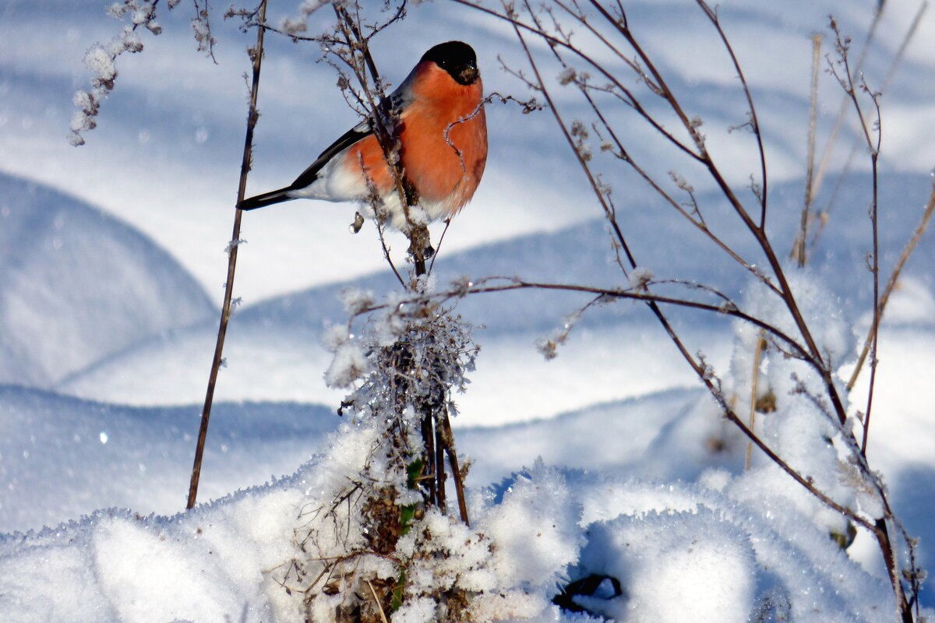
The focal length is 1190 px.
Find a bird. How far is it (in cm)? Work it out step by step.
Pixel: (422, 146)
Endpoints: (241, 209), (482, 95)
Apparent size = sqrt((482 - 241)^2 + (209 - 95)^2) = 267 px
Actual size: about 13.5 cm
Distance = focal length * actual size / apparent size = 1190 * 13.5 / 267 = 60.2 cm
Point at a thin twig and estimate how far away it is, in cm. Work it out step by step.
Pixel: (810, 160)
Endpoints: (801, 266), (818, 34)
Apparent size = sqrt((818 - 801)^2 + (266 - 34)^2) = 233 px
Actual size: about 14.0 cm
Distance = focal length * actual size / apparent size = 1190 * 14.0 / 233 = 71.5 cm
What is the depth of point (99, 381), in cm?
86.0
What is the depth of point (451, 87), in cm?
60.7
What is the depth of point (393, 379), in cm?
48.6
